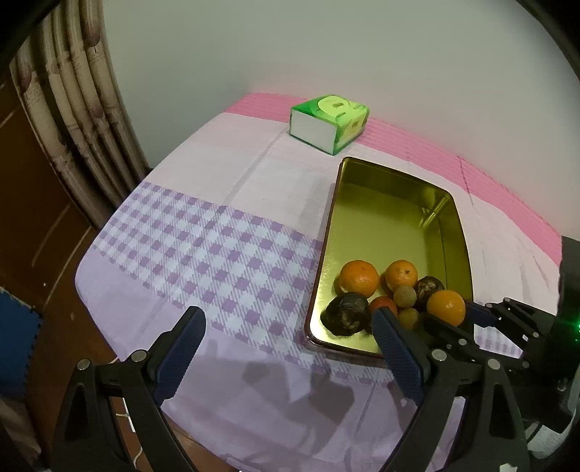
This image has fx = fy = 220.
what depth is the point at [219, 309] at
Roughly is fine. approximately 21 cm
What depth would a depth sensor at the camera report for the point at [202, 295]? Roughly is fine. approximately 22 cm
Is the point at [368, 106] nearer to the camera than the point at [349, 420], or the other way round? the point at [349, 420]
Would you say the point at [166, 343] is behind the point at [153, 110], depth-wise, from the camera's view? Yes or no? no
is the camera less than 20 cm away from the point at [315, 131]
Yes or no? no
